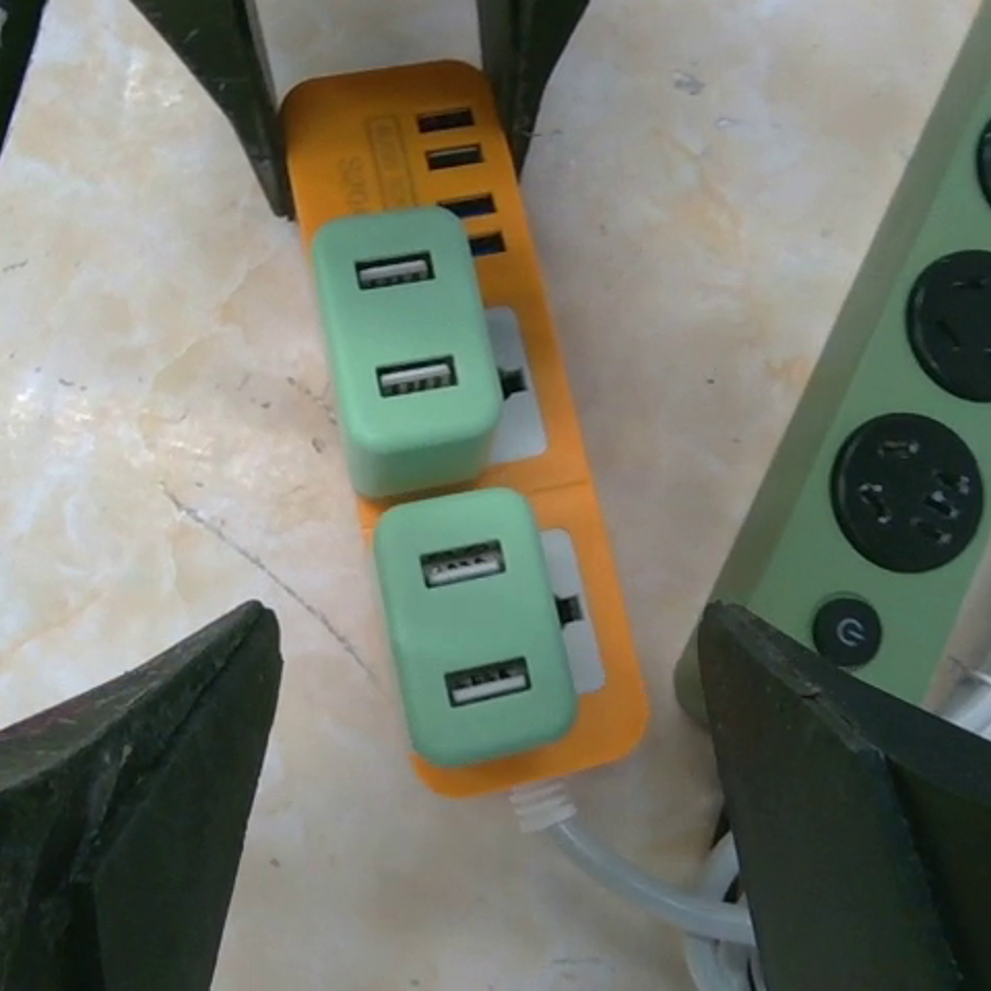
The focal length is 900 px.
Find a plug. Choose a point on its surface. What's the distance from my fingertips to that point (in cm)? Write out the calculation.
Where the fingertips would meet: at (492, 625), depth ≈ 14.9 cm
Plug: at (475, 620), depth ≈ 14.1 cm
Ahead = object depth − fingertip depth = 14.1 − 14.9 = -0.8 cm
Right of the fingertips ≈ -0.2 cm
Down from the fingertips ≈ -0.2 cm
Total distance = √(ahead² + right² + down²) = √((-0.8)² + (-0.2)² + (-0.2)²) = 0.8 cm
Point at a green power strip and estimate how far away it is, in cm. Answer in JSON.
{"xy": [890, 475], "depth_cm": 20.0}
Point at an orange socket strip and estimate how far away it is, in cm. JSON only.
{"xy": [360, 170], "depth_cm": 19.3}
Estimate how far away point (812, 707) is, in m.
0.098
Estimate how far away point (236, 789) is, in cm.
12.7
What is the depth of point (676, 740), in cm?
21.9
